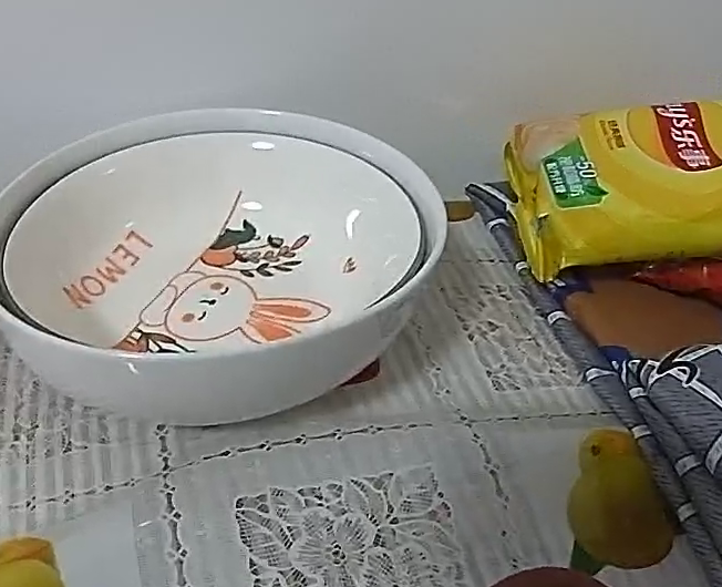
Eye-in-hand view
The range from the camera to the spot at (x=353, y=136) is 344mm.
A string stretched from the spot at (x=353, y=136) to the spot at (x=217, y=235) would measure 86mm.
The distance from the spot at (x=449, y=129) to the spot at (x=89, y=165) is 212mm.
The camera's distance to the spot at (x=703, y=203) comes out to 327mm.
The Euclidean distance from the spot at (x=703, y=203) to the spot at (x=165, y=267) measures 275mm.
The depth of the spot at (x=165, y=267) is 334mm.
